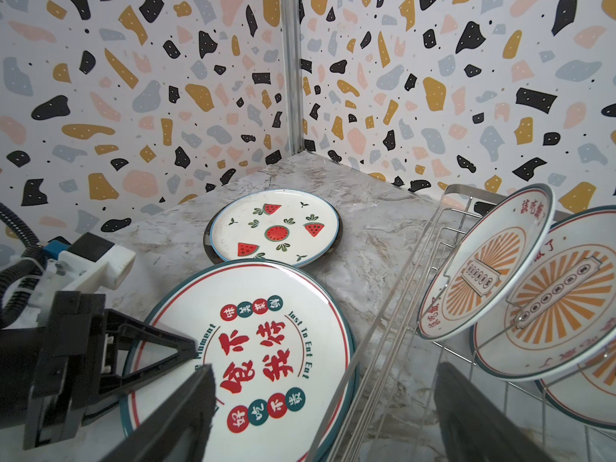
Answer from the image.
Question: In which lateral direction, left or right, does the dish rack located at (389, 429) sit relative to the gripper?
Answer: Right.

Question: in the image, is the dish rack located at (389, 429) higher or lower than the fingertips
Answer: The dish rack located at (389, 429) is lower in the image.

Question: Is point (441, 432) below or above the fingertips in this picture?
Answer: Point (441, 432) appears below the fingertips in the picture.

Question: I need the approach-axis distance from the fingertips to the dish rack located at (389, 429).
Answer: Something like 3.0 in.

